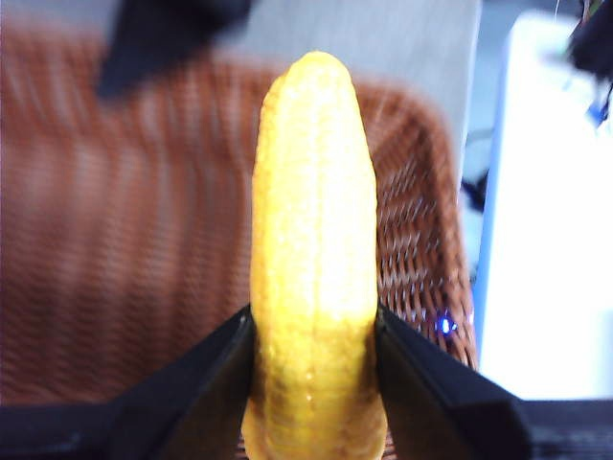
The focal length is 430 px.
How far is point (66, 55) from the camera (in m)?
0.214
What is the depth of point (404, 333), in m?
0.107
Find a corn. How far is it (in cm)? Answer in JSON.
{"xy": [314, 240], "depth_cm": 10.8}
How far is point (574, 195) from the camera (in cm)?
35.5
